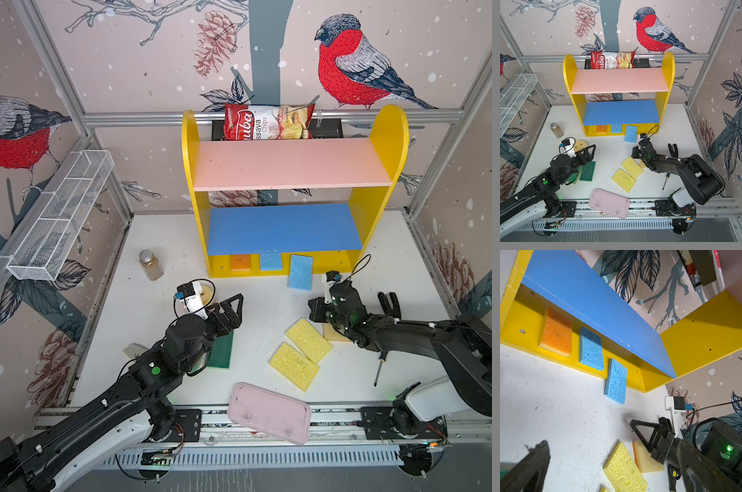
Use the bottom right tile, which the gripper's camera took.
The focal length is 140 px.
tool tip to the tan sponge located at <646, 459> along axis = 17 centimeters.
side offset the tan sponge located at <646, 459> = 10 centimeters right.
the tan sponge located at <646, 459> up/down offset (gripper frame) = 29 centimeters down.
